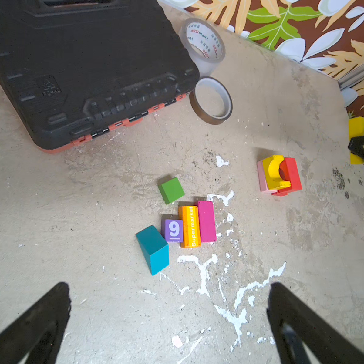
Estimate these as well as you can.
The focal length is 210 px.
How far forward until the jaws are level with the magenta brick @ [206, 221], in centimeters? Around 20 cm
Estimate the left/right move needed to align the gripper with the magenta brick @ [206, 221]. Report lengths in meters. Right 0.06 m
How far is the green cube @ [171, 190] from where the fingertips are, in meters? Around 0.22 m
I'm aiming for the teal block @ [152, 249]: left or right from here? Left
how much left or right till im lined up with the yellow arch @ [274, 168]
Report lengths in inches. Right 8 in
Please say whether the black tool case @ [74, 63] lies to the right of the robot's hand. No
